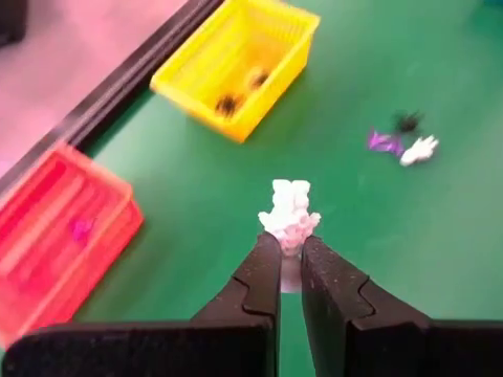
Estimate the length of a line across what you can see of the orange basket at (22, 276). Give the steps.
Actual span ~ 11.4 cm
Edge pixels: (1, 208), (91, 290)
Span in the image = sqrt((91 - 1)**2 + (290 - 208)**2) = 122 px
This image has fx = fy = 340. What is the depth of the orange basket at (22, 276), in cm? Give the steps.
Distance = focal length * actual span / span in the image = 340 * 11.4 / 122 = 31.8 cm
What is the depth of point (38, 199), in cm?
33.8
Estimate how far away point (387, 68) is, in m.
0.38
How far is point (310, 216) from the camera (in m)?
0.11
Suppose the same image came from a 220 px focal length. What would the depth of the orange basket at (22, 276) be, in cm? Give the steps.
Distance = focal length * actual span / span in the image = 220 * 11.4 / 122 = 20.6 cm
